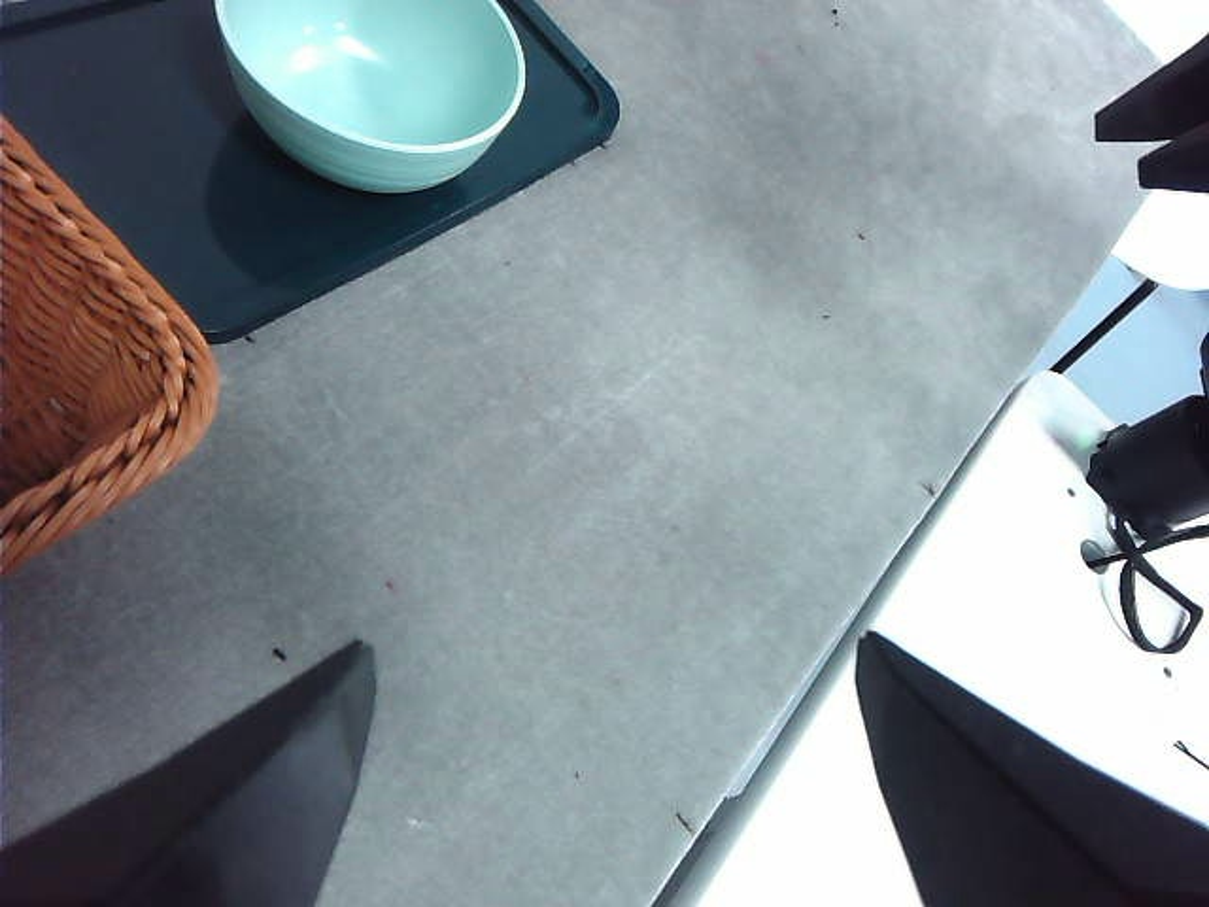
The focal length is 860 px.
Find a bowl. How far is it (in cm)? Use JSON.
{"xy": [371, 87], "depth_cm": 40.1}
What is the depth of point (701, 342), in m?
0.424
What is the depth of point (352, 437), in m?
0.330
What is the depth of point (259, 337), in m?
0.332
